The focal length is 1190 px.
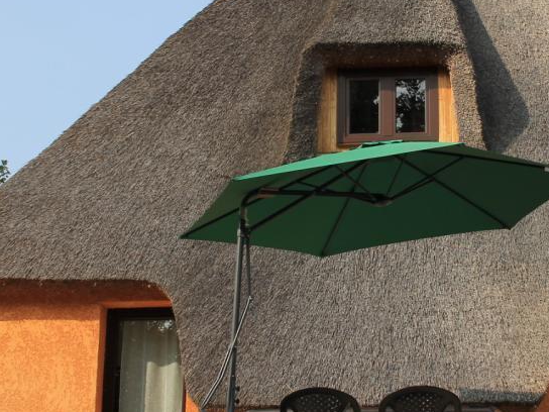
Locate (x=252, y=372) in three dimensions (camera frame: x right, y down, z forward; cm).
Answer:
(-15, 122, 892)

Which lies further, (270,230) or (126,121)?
(126,121)

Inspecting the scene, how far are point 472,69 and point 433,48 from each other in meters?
0.38

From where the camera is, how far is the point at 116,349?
411 inches

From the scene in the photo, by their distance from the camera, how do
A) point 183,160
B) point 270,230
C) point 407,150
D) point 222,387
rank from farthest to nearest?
point 183,160 → point 222,387 → point 270,230 → point 407,150

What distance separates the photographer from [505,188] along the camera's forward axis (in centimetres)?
705

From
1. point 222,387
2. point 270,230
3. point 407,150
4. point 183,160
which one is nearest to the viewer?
point 407,150

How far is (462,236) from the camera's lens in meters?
9.40

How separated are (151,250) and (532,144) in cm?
326

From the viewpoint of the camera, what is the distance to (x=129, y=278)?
9.53 meters

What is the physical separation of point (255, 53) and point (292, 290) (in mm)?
2876

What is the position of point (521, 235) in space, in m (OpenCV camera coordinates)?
(1.94, 0.24, 9.26)

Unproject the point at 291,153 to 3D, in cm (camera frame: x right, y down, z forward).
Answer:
(14, -44, 999)

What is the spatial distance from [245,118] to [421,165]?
398 centimetres

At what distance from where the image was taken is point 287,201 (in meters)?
7.20

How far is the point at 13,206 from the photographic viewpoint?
405 inches

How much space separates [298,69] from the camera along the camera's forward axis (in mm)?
10445

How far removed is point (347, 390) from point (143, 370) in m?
2.49

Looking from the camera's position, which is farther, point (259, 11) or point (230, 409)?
point (259, 11)

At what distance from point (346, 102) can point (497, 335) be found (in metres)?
2.66

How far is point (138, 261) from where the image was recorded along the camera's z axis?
31.5 feet

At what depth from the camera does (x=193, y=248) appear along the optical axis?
9.65m

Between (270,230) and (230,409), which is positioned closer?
(230,409)
